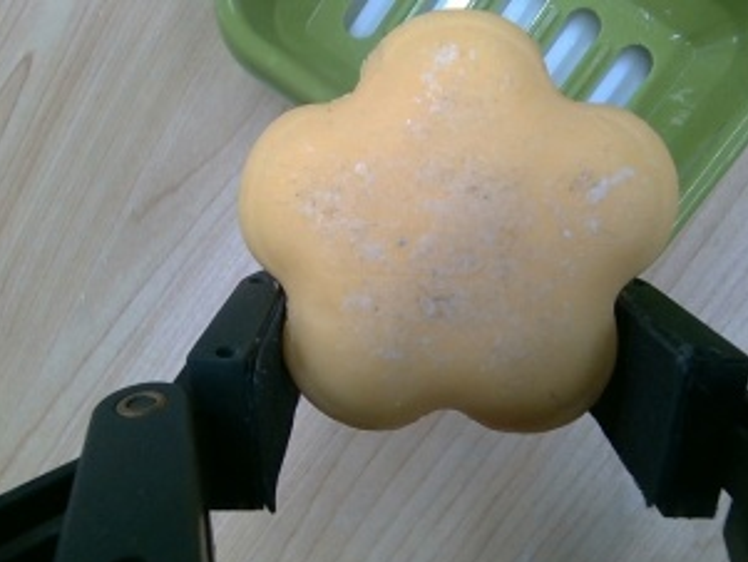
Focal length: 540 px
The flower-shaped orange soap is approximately 5.4 cm in width.
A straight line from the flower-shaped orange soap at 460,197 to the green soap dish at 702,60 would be 11.6 cm long.
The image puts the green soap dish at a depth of 13.8 cm.
